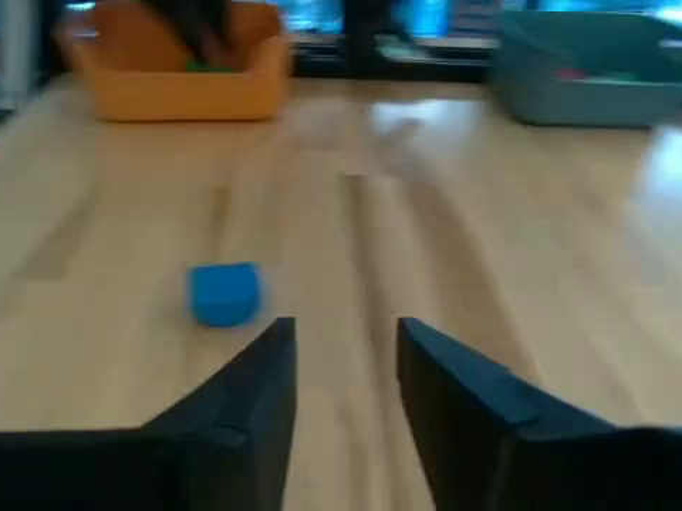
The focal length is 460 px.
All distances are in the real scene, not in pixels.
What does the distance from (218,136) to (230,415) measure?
0.397 metres

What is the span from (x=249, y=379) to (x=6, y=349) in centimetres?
22.5

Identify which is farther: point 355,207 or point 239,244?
point 355,207

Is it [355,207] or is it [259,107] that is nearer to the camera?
[355,207]

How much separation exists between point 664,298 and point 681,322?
0.063ft

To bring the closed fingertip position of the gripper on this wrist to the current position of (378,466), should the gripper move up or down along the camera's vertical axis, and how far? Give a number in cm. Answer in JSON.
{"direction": "down", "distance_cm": 7.4}

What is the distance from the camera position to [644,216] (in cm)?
37.4

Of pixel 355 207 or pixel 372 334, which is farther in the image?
pixel 355 207

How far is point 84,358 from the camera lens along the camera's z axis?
23.0 cm

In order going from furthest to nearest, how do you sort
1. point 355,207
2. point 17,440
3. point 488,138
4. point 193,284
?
point 488,138 > point 355,207 > point 193,284 > point 17,440

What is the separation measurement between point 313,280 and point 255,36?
33.2cm

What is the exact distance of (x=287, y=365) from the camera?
0.084 meters

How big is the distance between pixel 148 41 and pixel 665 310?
512 mm

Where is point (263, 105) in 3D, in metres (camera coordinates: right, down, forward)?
(-0.075, -0.143, 0.439)

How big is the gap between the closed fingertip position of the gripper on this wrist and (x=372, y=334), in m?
0.153

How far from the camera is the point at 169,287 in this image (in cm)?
27.3

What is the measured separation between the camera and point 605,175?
1.379ft

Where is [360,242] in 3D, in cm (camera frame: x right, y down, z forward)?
(1.2, -0.9, 32.1)

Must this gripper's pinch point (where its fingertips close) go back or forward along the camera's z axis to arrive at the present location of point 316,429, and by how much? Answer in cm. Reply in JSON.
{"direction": "forward", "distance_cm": 10.4}

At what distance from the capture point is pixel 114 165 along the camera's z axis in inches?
14.66

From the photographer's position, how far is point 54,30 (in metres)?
0.486

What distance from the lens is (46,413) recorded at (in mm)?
205

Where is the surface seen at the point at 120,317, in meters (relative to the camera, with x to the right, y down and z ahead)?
(-0.125, 0.035, 0.252)

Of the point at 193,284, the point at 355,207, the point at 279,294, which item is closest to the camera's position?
the point at 193,284

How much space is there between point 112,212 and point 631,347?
1.123 feet

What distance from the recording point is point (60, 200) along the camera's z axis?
32.9cm

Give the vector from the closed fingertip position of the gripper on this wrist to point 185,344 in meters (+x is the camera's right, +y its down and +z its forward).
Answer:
(-0.086, 0.029, 0.133)
